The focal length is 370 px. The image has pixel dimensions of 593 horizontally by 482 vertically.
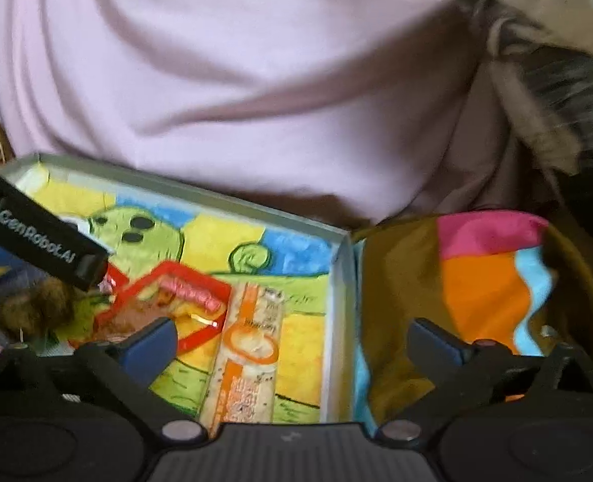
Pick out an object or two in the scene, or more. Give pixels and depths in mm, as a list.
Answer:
- colourful blanket [482,274]: 240 mm
- bar [249,345]: 208 mm

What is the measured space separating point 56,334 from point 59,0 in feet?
1.244

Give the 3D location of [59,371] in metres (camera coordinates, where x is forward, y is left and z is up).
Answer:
(0.072, 0.055, -0.031)

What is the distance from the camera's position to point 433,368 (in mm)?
109

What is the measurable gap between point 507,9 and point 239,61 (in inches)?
10.16

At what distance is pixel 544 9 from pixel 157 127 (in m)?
0.365

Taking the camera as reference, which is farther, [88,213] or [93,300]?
[88,213]

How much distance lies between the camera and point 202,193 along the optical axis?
347 mm

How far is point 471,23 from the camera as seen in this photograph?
272mm

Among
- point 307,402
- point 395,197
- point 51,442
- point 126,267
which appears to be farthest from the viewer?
point 395,197

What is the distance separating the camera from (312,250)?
1.131 feet

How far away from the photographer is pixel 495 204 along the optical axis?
377 millimetres

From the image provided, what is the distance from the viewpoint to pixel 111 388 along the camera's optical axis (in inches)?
2.62

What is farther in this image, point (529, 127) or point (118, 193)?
point (118, 193)

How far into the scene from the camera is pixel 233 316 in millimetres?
226

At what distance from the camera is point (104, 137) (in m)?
0.343

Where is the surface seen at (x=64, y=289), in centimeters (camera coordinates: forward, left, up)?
(21.5, 15.4, -3.3)

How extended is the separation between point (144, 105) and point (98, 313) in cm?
22.9
